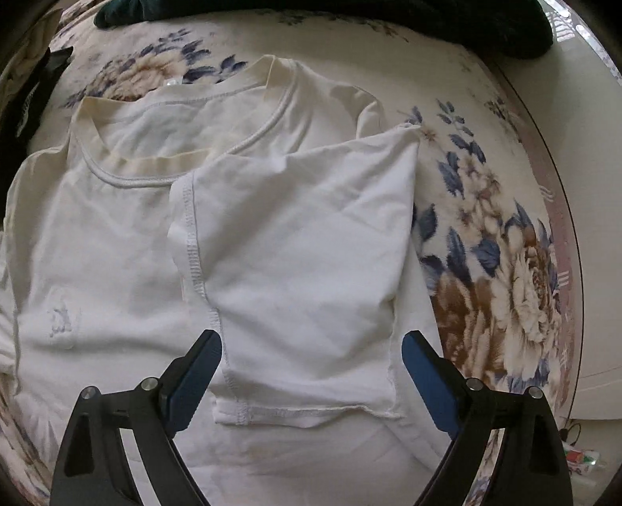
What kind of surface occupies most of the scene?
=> The surface is covered with a cream fabric bearing a floral pattern.
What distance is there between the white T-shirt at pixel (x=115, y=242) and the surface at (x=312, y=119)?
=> ~167 mm
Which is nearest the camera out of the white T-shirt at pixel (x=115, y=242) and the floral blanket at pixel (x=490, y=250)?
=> the white T-shirt
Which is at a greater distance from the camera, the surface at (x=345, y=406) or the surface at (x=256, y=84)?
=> the surface at (x=256, y=84)
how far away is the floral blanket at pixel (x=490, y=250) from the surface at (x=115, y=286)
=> ~318 mm
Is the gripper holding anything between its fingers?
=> No, the gripper's fingers are open and nothing is grasped between them.
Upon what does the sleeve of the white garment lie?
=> On the garment's own front
